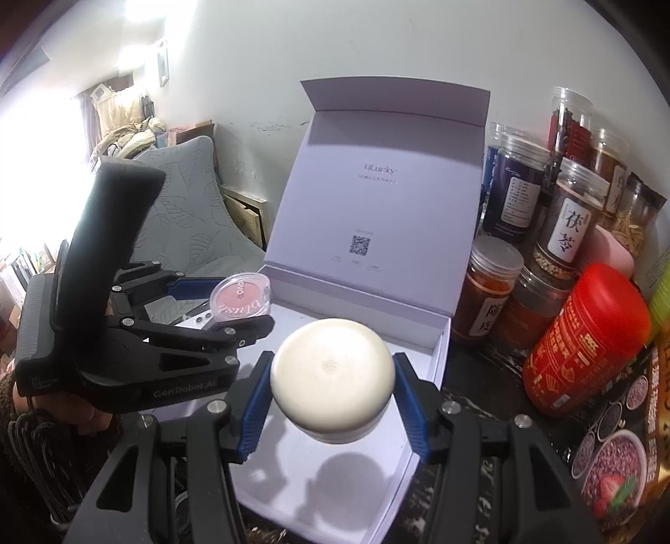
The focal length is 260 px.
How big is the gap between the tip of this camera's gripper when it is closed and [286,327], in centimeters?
18.5

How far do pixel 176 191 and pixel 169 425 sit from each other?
2.889 feet

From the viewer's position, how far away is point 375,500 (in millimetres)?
159

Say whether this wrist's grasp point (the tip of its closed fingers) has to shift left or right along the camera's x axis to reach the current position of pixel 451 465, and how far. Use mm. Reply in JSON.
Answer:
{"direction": "right", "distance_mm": 30}

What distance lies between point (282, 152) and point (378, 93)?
481mm

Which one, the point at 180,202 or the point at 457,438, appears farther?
the point at 180,202

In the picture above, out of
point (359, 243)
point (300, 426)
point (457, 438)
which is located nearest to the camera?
point (457, 438)

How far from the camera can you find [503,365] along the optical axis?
0.817 feet

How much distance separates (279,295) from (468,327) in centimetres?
23.5

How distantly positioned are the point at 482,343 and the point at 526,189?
0.185 meters

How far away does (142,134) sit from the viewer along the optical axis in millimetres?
1448

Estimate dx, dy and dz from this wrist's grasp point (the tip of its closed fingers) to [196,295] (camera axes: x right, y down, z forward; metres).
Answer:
(-0.114, -0.032, 0.062)

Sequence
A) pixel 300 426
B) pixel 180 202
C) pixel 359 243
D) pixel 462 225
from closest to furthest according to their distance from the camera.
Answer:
1. pixel 300 426
2. pixel 462 225
3. pixel 359 243
4. pixel 180 202

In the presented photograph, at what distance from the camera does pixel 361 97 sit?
0.249m

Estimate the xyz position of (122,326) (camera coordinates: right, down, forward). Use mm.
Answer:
(-109, 19, 99)

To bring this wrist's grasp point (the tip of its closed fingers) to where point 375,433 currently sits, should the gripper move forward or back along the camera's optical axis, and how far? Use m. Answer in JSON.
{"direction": "forward", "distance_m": 0.077}

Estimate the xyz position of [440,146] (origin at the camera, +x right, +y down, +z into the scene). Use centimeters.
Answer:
(11.9, -15.9, 23.6)

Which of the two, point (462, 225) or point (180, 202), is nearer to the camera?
point (462, 225)

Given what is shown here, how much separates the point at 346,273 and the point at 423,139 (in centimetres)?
17.8

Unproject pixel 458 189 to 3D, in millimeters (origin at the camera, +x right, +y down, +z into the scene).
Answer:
(129, -103, 229)

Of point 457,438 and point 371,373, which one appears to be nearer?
point 457,438

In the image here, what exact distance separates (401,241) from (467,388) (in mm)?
173

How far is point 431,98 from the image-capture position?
0.696 ft

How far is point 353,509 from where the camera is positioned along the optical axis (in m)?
0.154

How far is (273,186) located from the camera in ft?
2.506

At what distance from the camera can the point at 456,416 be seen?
0.231 feet

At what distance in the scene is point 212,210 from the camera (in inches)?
32.06
